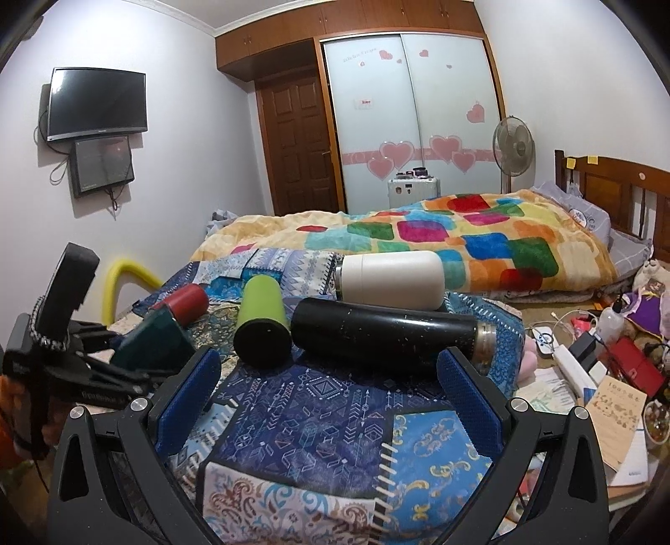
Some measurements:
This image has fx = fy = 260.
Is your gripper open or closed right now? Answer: It is open.
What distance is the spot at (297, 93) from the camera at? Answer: The spot at (297, 93) sits about 232.4 cm away.
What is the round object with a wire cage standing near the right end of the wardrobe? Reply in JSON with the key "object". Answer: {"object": "fan"}
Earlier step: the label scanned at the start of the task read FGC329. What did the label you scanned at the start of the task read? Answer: The label read FGC329.
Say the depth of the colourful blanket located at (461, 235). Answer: It's roughly 73.3 cm from the lens.
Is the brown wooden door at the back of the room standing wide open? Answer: No, the brown wooden door is shut.
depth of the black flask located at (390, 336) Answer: 22.4 cm from the camera.
